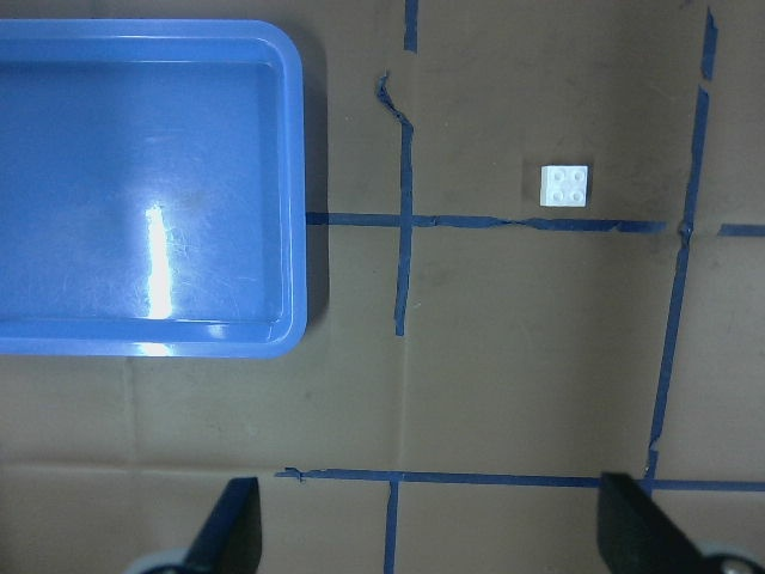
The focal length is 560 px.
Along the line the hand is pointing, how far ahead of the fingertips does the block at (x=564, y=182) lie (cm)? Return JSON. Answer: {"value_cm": 29.6}
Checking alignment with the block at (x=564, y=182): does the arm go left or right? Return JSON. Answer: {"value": "right"}
